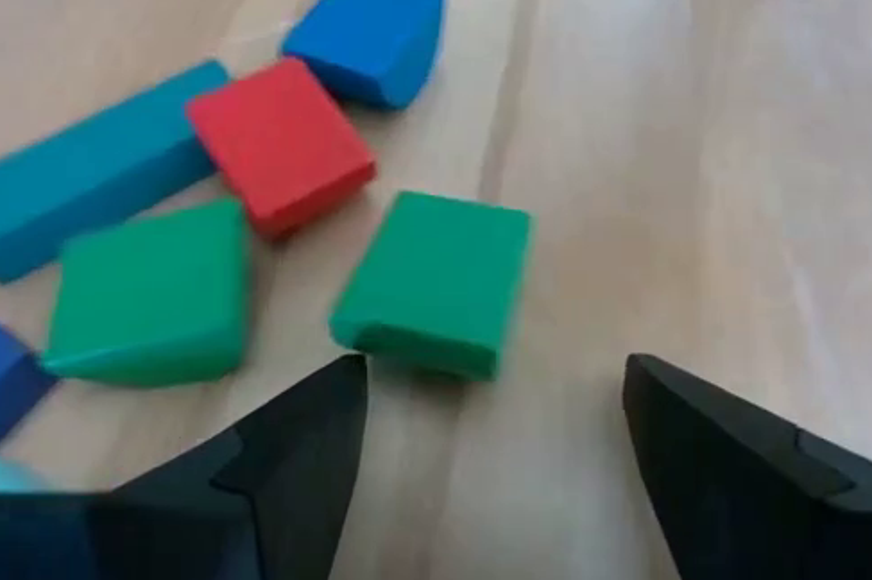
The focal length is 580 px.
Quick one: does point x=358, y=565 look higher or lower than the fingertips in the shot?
lower

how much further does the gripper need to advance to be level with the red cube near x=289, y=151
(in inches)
1.3 inches

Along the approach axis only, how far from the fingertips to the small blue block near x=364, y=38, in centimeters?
6.0 centimeters

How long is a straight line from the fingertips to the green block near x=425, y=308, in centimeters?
1.9 centimeters

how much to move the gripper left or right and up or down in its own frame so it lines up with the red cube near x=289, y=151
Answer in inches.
1.7 inches to the left; 1.4 inches up

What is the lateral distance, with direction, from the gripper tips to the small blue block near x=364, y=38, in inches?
1.2 inches to the left

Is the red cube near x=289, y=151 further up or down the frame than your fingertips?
up

